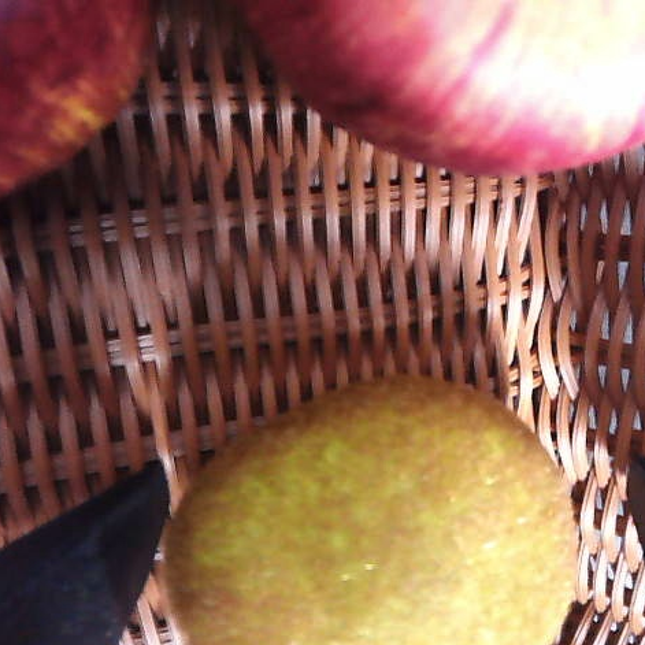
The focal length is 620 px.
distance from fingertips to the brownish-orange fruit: 24 millimeters.
